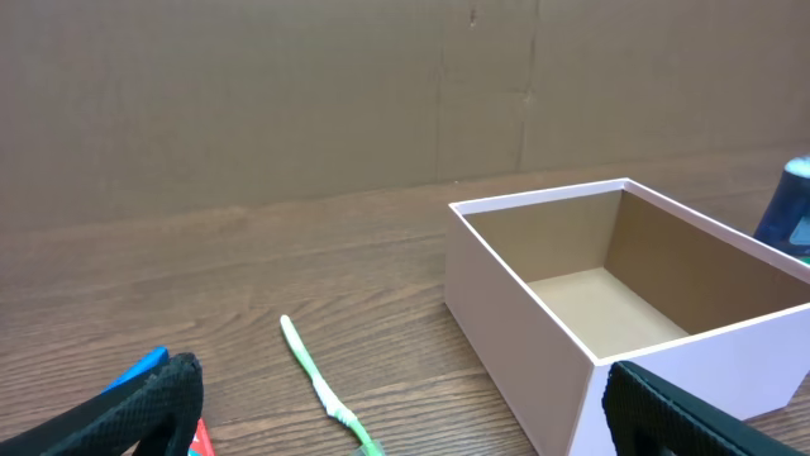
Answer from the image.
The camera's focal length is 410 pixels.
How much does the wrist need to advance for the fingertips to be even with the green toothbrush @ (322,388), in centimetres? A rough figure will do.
approximately 14 centimetres
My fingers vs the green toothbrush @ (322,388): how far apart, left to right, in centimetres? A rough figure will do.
left: 6 centimetres
